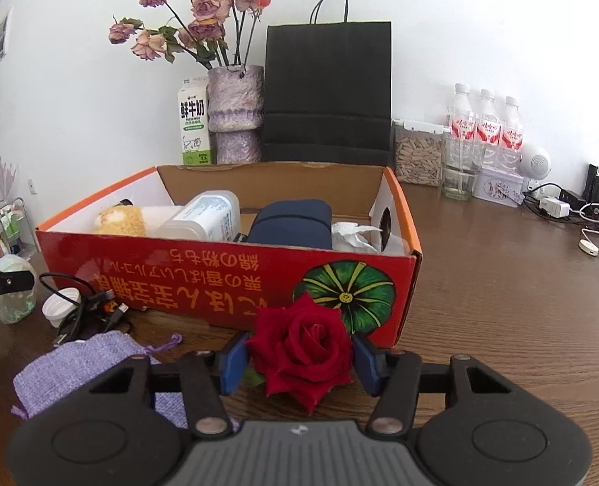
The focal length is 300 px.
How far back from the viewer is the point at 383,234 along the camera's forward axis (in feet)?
0.916

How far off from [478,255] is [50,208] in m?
1.672

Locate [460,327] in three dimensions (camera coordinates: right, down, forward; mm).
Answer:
(126, 63, 203)

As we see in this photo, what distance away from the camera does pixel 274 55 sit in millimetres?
534

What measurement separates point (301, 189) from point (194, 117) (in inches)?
16.90

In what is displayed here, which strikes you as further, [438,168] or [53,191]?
[53,191]

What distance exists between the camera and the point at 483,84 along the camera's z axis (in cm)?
52.0

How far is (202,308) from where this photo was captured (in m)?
0.200

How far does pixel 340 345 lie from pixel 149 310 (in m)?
0.175

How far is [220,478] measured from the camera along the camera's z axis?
0.037 meters

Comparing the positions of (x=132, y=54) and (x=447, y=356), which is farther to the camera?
(x=132, y=54)

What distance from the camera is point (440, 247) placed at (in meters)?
0.325

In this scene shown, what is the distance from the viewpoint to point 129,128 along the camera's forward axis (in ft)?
2.662

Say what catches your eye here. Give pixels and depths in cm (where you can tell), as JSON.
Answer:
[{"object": "navy pouch", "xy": [290, 226], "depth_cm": 23.5}, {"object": "yellow plush toy", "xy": [118, 223], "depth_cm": 25.8}, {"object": "red rose", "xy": [302, 348], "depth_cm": 12.0}, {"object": "white plastic bottle", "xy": [204, 221], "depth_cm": 22.2}, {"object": "black cable", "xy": [87, 314]}, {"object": "white cap", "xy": [60, 306], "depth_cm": 19.7}]

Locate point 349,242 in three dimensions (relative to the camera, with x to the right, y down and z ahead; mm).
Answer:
(47, -1, 280)

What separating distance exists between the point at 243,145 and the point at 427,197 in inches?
16.02

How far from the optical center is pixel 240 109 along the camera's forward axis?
23.32 inches
